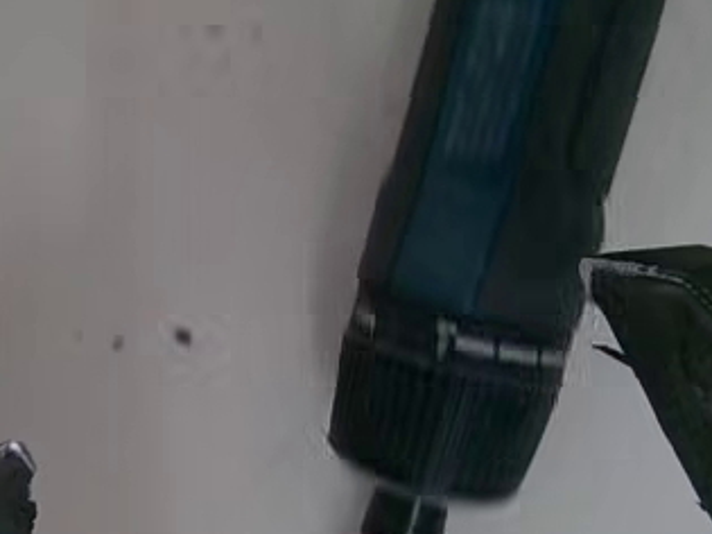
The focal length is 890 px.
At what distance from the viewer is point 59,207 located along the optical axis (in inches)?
6.46

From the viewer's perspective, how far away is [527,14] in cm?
13.5

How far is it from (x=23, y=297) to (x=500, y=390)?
0.297ft

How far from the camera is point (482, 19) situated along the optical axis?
0.137m

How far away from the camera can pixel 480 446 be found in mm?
142

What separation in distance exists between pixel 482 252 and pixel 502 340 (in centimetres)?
1.4

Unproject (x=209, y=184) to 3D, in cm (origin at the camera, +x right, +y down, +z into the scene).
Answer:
(-2.7, -1.5, 16.4)

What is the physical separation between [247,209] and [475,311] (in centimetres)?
4.9

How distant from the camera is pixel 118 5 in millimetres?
163

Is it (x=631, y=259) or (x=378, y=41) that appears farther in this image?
(x=378, y=41)

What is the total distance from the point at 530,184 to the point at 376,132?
0.037 meters

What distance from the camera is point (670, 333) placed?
0.091 metres

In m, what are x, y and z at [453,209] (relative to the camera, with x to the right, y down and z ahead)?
(0.014, -0.009, 0.138)

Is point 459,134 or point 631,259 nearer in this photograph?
point 631,259

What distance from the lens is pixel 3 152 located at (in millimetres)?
163

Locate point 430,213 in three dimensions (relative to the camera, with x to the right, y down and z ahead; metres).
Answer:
(0.011, -0.008, 0.139)

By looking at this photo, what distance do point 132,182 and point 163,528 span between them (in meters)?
0.067

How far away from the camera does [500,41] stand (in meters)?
0.136

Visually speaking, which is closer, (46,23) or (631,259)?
(631,259)

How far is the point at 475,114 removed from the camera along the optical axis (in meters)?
0.137

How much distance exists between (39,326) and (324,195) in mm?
60
